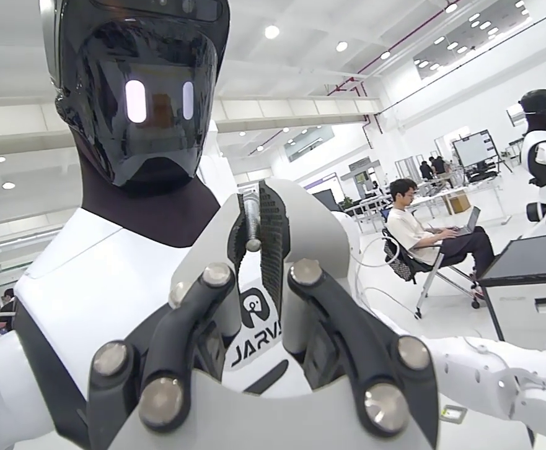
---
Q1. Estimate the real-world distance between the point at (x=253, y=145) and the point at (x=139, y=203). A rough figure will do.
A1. The distance is about 700 centimeters.

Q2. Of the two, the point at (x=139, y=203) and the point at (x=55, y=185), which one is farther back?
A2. That would be the point at (x=55, y=185).

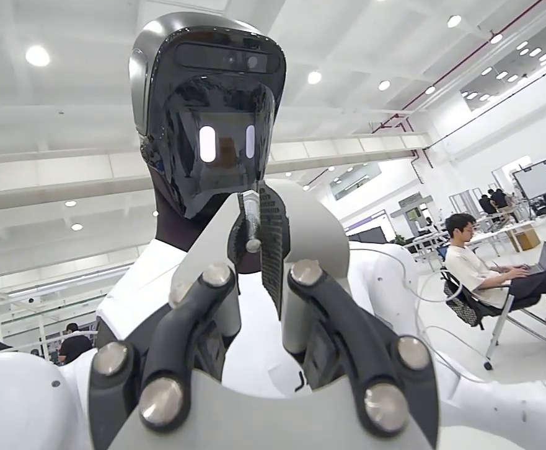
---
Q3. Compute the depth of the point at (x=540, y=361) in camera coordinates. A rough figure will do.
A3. About 229 centimeters.

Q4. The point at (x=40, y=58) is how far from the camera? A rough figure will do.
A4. Roughly 328 centimeters.

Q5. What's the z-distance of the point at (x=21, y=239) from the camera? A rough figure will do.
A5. The camera is 565 centimeters from the point at (x=21, y=239).

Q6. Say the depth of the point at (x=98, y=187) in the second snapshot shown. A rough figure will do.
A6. It's roughly 468 centimeters from the lens.

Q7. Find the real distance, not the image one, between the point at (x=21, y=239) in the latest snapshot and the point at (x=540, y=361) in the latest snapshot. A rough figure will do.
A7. They're about 774 centimeters apart.

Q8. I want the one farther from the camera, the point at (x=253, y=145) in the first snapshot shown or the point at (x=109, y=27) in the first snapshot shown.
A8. I think the point at (x=253, y=145) in the first snapshot shown.

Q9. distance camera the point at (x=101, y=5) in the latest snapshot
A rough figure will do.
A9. Estimated at 299 centimeters.

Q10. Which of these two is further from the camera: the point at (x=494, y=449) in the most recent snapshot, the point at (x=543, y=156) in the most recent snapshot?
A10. The point at (x=543, y=156) in the most recent snapshot is more distant.

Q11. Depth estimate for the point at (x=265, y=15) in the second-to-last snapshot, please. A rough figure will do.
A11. I'd estimate 427 centimeters.

